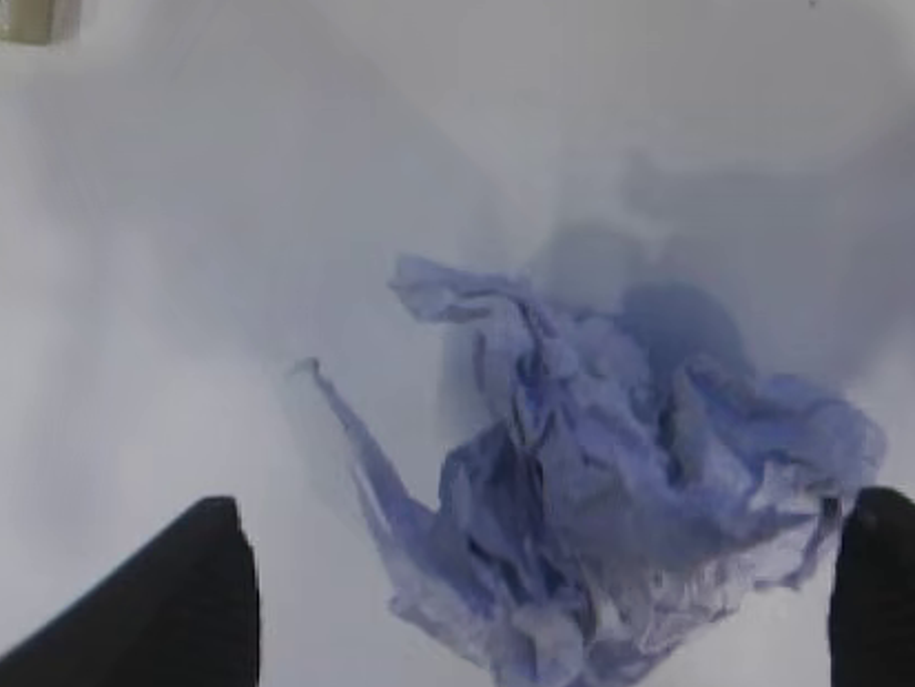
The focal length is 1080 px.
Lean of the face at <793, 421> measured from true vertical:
40 deg
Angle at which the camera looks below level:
77 deg
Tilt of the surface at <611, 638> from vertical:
45 deg
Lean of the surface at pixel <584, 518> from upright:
67 deg
